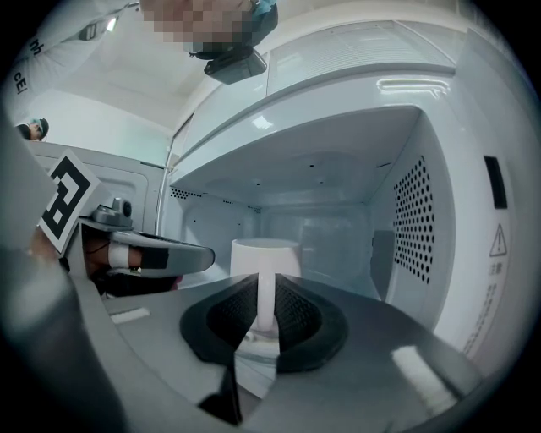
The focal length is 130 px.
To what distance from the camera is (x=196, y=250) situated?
0.376 feet

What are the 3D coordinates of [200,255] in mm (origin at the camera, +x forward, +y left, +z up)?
(120, 73, -43)

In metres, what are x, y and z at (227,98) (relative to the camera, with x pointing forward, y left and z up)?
(0.863, 0.378, 1.019)

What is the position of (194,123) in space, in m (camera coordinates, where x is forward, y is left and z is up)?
(1.265, 0.957, 1.150)

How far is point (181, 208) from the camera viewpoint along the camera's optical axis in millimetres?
226

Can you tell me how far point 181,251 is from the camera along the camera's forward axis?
100 millimetres

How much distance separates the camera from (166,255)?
0.086 metres

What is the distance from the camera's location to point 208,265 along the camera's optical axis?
0.128m

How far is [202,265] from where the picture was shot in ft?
0.397

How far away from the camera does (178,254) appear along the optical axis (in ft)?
0.319

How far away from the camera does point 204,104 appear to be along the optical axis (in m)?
1.249

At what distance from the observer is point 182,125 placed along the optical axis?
67.66 inches
